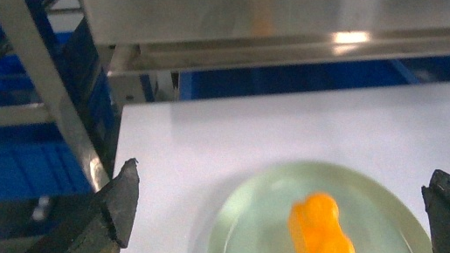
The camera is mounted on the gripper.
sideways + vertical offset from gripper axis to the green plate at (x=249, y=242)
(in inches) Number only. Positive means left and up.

0.3, -6.7

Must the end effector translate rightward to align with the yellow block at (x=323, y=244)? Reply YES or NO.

YES

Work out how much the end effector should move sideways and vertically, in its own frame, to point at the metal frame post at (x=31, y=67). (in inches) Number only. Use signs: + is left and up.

11.1, -4.2

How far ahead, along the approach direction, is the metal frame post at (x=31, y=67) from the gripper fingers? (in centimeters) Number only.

33.2

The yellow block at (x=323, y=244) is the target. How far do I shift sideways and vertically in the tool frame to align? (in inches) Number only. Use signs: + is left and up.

-1.7, -5.3

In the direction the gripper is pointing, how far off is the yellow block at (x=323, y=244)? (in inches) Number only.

3.4

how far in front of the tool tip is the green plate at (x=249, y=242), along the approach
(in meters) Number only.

0.119

